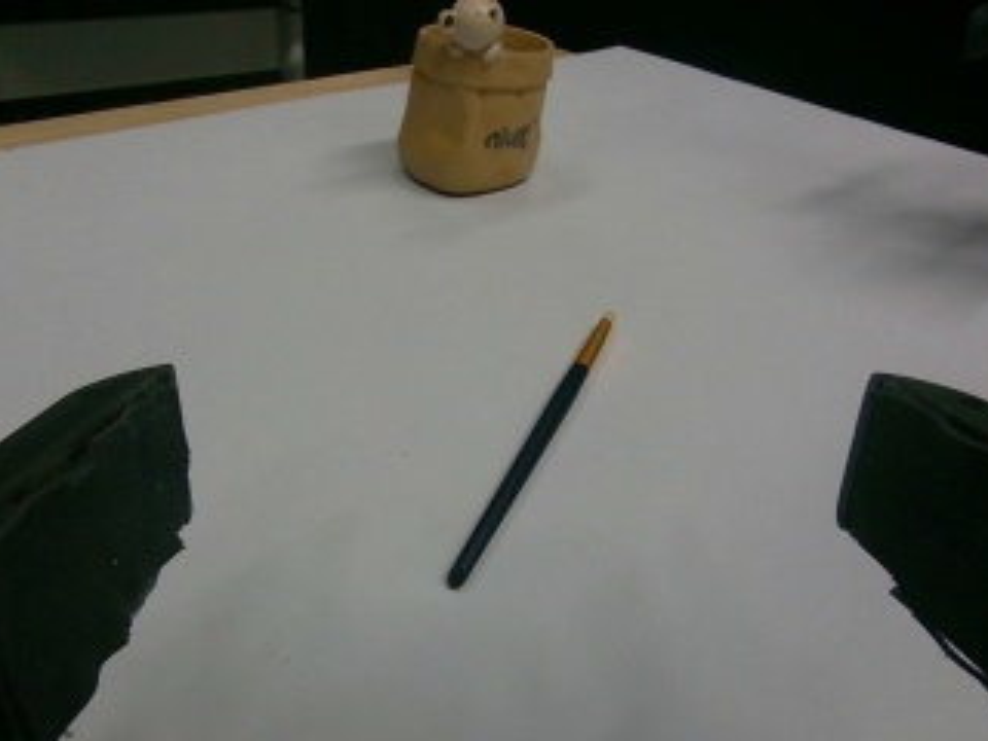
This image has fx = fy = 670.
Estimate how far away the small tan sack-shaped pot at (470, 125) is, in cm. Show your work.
Physical span ≈ 7.4 cm
Edges: (408, 98), (539, 120)
Span in pixels = √((539 − 408)² + (120 − 98)²) = 133 px
Depth = focal length × physical span ÷ span in pixels = 670 × 7.4 ÷ 133 = 37.3 cm
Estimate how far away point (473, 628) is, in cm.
17.1
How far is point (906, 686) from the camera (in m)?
0.170
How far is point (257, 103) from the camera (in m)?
0.531
